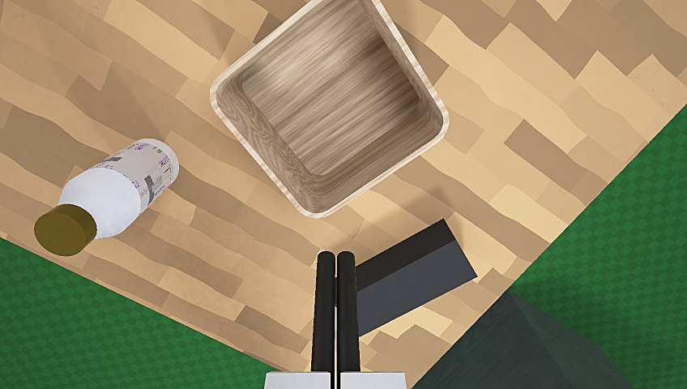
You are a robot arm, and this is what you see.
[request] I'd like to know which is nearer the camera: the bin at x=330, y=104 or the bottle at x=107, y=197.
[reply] The bottle
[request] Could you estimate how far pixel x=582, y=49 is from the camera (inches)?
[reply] 13.8 in
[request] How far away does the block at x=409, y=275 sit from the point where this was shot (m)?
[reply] 0.380 m
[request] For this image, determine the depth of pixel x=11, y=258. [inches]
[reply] 52.5 in
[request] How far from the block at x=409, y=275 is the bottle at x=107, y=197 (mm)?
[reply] 254 mm
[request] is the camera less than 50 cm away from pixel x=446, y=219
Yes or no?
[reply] Yes
